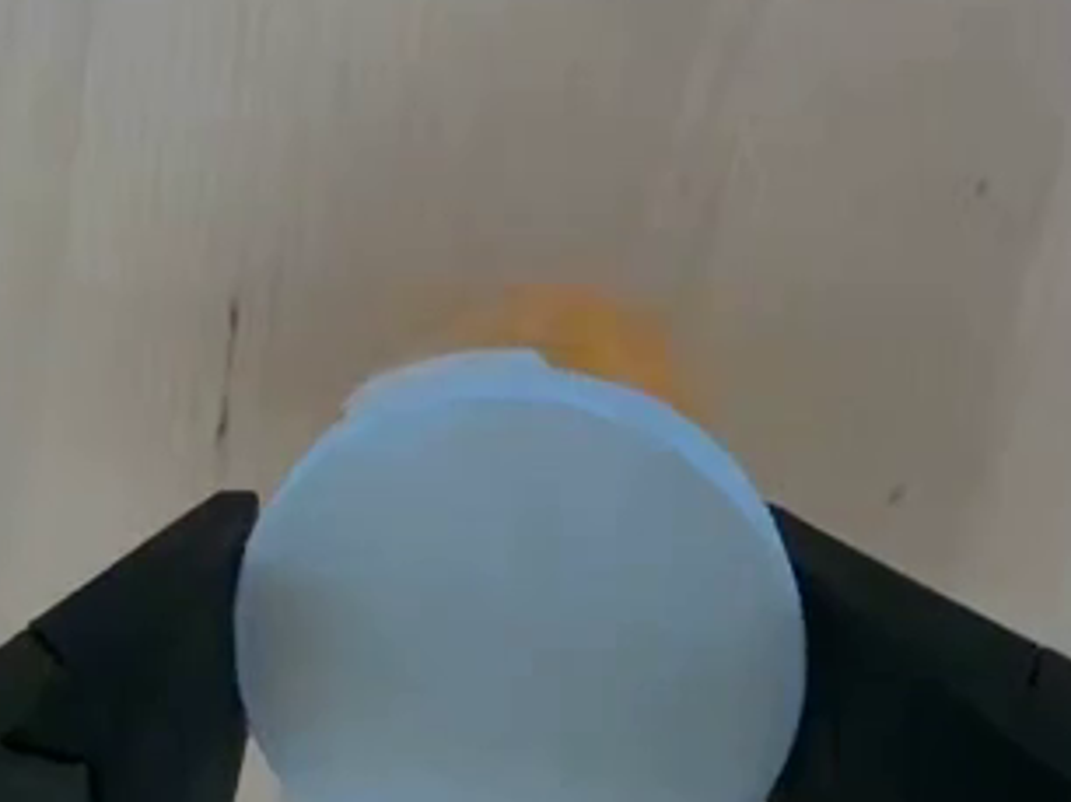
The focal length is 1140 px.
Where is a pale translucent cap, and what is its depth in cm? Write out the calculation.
Pixel: (519, 621)
Edge pixels: (255, 537), (794, 735)
Size in pixels = sqrt((794 - 255)^2 + (735 - 537)^2) = 574 px
True size ≈ 4.5 cm
Depth = focal length * true size / size in pixels = 1140 * 4.5 / 574 = 8.9 cm
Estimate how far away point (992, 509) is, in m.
0.171
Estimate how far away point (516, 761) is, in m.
0.089
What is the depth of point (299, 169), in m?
0.164
